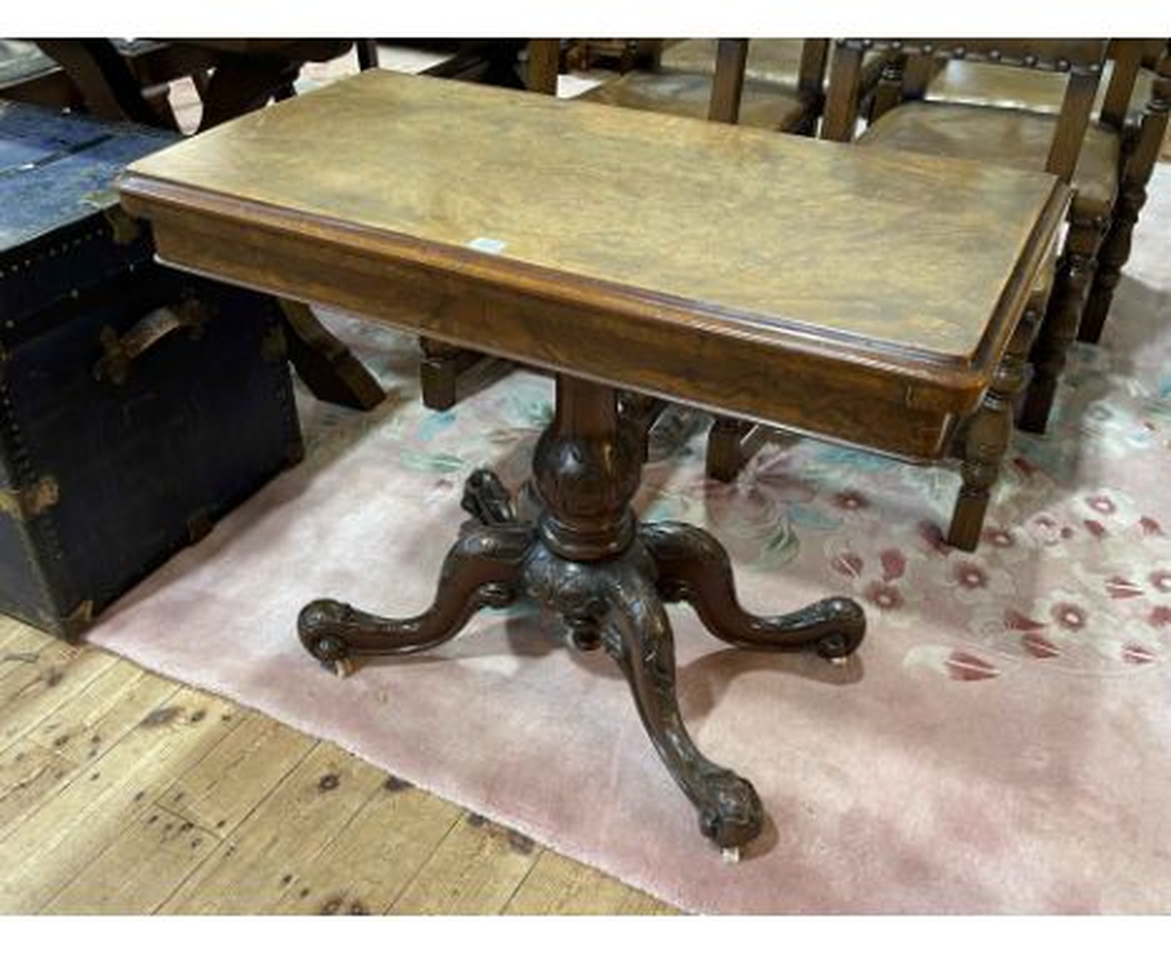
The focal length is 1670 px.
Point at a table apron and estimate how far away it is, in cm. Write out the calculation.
Pixel: (586, 336)
Opposite edges: (158, 231), (954, 426)
Size in pixels = sqrt((954 - 158)**2 + (426 - 231)**2) = 820 px
Actual size ~ 74.7 cm
Distance from the camera = focal length * actual size / size in pixels = 1670 * 74.7 / 820 = 152.1 cm
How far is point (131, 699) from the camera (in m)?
2.030
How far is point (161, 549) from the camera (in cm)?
223.4
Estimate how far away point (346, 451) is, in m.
2.512
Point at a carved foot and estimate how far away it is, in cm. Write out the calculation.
Pixel: (661, 706)
Opposite edges: (606, 569), (736, 844)
Size in pixels = sqrt((736 - 606)**2 + (844 - 569)**2) = 304 px
Actual size ~ 34.5 cm
Distance from the camera = focal length * actual size / size in pixels = 1670 * 34.5 / 304 = 189.5 cm
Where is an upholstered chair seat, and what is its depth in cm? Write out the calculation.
Pixel: (1002, 143)
Opposite edges: (876, 121), (1117, 168)
Size in pixels = sqrt((1117 - 876)**2 + (168 - 121)**2) = 246 px
Actual size ~ 36.5 cm
Distance from the camera = focal length * actual size / size in pixels = 1670 * 36.5 / 246 = 247.8 cm
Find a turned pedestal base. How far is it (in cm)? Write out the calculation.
Pixel: (599, 589)
Opposite edges: (469, 529), (844, 659)
Size in pixels = sqrt((844 - 469)**2 + (659 - 529)**2) = 397 px
Actual size ~ 46.1 cm
Distance from the camera = focal length * actual size / size in pixels = 1670 * 46.1 / 397 = 193.9 cm
